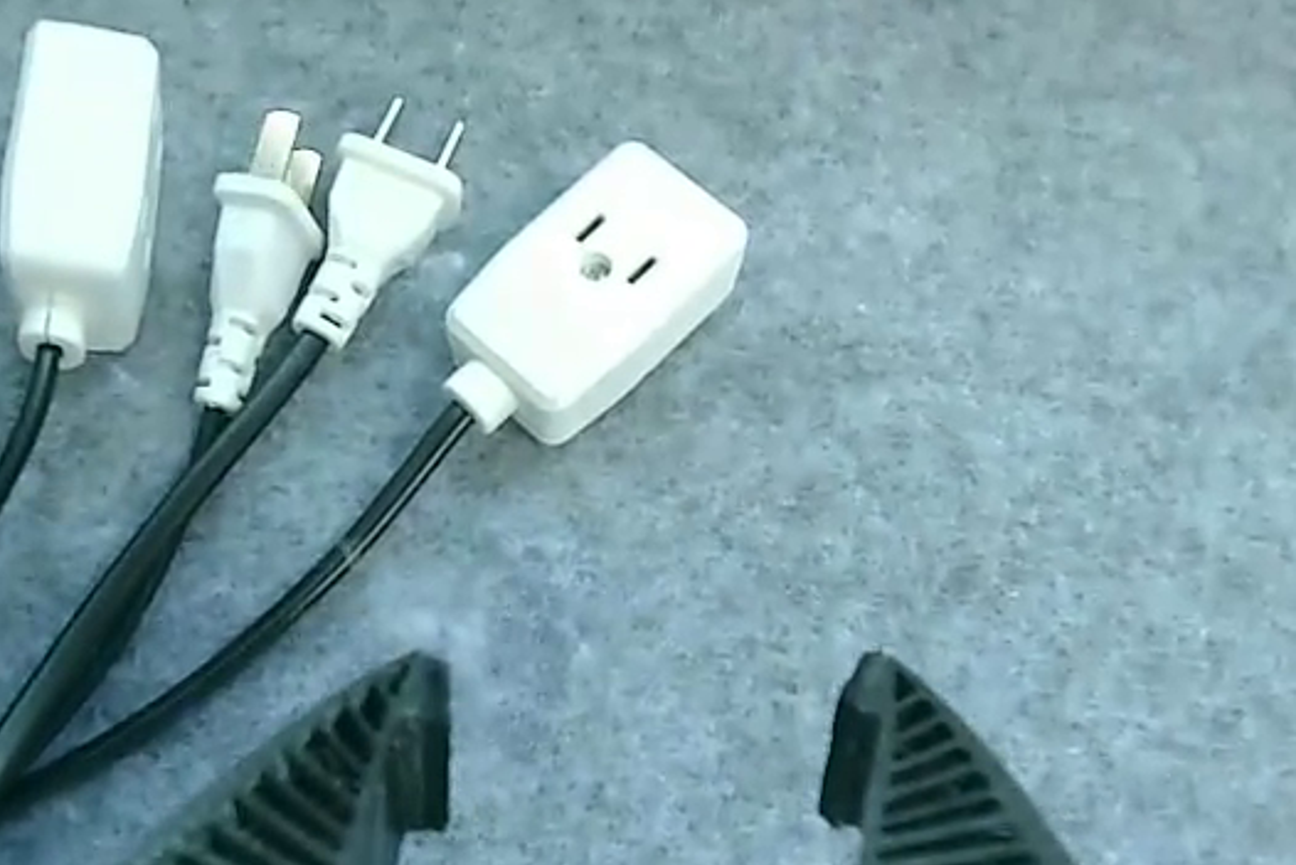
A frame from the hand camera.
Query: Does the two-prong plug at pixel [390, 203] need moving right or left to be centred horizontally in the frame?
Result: right
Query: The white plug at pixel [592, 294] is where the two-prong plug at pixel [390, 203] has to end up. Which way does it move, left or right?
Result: right
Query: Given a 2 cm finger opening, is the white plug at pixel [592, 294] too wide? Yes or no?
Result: yes
